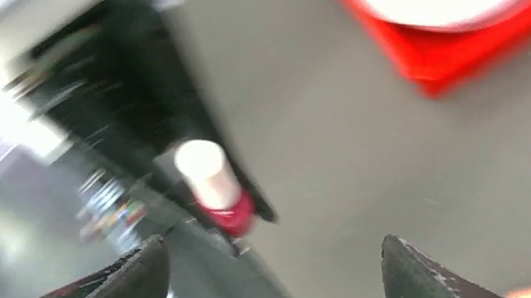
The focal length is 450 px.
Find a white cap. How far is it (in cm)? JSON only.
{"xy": [200, 159], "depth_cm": 17.4}
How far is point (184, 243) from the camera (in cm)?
57.6
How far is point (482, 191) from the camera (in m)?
0.476
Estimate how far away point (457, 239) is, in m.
0.467
